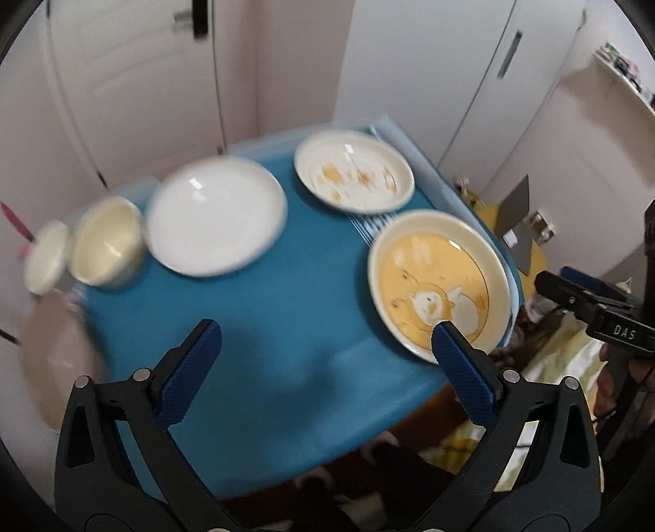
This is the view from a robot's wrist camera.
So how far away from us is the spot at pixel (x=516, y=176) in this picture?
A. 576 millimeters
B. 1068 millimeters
B. 1068 millimeters

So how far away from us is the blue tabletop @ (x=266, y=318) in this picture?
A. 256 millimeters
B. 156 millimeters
A. 256 millimeters

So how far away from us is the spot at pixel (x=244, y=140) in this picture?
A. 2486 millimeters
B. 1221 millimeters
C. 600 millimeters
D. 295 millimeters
B. 1221 millimeters

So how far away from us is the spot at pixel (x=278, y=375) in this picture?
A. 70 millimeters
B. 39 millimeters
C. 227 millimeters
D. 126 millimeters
C. 227 millimeters

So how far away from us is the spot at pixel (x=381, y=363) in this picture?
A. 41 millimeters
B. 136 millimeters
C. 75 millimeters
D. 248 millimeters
D. 248 millimeters

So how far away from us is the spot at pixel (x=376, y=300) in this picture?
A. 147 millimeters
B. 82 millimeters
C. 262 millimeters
C. 262 millimeters

